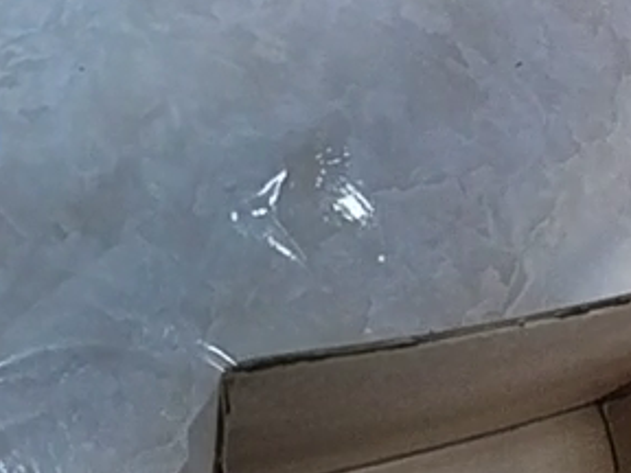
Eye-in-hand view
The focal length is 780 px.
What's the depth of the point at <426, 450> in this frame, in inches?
The point at <426, 450> is at a depth of 10.6 inches.

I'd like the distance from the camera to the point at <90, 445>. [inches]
In camera coordinates, the point at <90, 445> has a depth of 9.9 inches.

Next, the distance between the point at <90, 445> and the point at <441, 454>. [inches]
The straight-line distance between the point at <90, 445> and the point at <441, 454> is 4.9 inches.

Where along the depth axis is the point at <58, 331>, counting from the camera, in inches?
From the lens, the point at <58, 331> is about 10.3 inches away.

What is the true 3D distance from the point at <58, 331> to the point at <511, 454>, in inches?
The 3D distance between the point at <58, 331> and the point at <511, 454> comes to 6.8 inches.

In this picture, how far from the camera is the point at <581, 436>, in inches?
Measured from the camera, the point at <581, 436> is 11.3 inches away.

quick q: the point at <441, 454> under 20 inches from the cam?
Yes

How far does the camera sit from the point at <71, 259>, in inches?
Looking through the camera, the point at <71, 259> is about 10.7 inches away.

